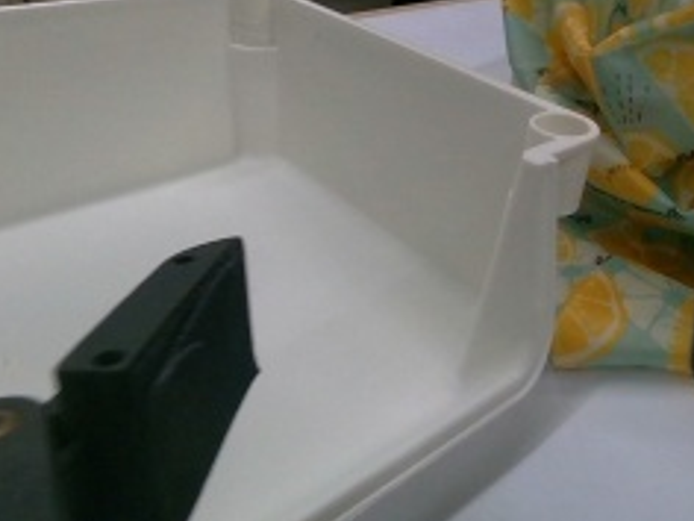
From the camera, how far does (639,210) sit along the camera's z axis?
22.3 cm

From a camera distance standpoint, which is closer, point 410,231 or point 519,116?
point 519,116

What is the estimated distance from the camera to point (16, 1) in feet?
4.435

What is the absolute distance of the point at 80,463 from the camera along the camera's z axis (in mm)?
71

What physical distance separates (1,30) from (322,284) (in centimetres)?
15.0

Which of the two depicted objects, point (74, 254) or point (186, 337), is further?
point (74, 254)

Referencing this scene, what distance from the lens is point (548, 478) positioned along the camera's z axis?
7.14 inches

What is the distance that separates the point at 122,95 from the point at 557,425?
21.7 centimetres

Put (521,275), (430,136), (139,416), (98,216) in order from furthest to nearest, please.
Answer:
1. (98,216)
2. (430,136)
3. (521,275)
4. (139,416)

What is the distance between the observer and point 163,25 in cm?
27.6

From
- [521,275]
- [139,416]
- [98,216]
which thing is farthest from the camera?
[98,216]

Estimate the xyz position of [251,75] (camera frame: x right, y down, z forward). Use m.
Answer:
(-0.044, -0.088, 0.304)

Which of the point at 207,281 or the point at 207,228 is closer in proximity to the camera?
the point at 207,281

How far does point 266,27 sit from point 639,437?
230mm

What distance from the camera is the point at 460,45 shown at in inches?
18.61

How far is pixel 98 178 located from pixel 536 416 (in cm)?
20.8

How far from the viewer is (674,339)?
0.201m

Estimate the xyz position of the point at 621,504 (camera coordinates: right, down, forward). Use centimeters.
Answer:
(7.7, 6.9, 17.4)

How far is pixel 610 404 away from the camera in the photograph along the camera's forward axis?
202mm

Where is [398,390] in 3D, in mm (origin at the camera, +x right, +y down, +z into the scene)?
(17, 42, 208)

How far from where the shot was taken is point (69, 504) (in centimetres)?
6.4

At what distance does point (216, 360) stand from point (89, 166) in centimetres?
22.4
